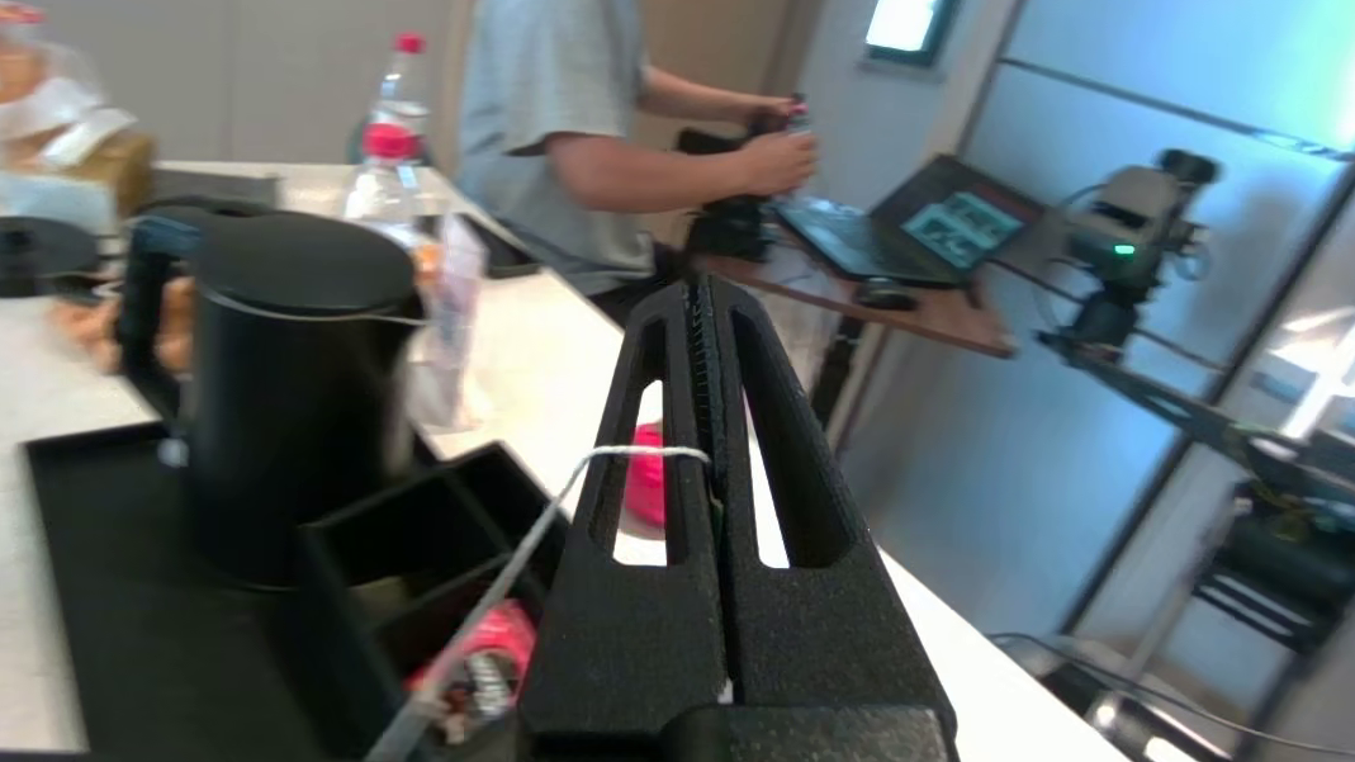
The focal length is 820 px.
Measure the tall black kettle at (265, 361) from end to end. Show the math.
True size ≈ 21.6 cm
Edge pixels: (246, 582), (278, 212)
Size in the image = sqrt((278 - 246)^2 + (582 - 212)^2) = 371 px
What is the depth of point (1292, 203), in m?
1.218
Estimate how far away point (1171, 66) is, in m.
1.334
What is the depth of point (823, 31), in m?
2.927
